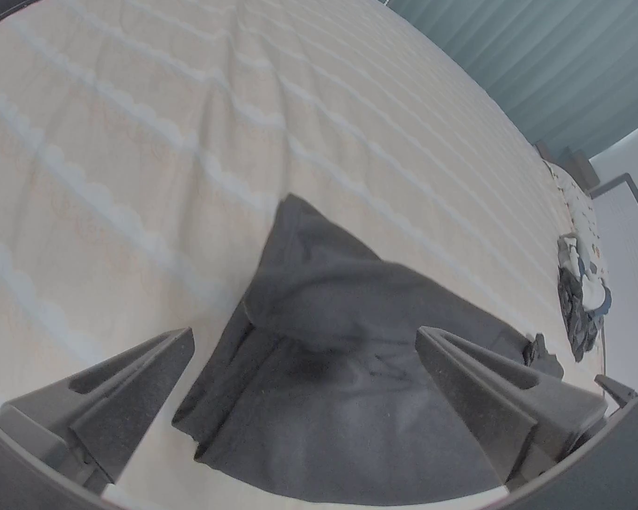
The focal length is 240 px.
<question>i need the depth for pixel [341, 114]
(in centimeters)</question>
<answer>The camera is 26.1 cm from pixel [341, 114].</answer>
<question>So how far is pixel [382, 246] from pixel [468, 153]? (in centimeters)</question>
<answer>Around 36.0 cm, point to point.</answer>
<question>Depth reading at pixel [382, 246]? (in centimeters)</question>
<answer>The depth is 22.9 cm.</answer>
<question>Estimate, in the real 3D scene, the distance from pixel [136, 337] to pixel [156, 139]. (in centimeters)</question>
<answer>About 14.5 cm apart.</answer>
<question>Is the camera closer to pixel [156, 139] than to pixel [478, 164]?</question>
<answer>yes</answer>
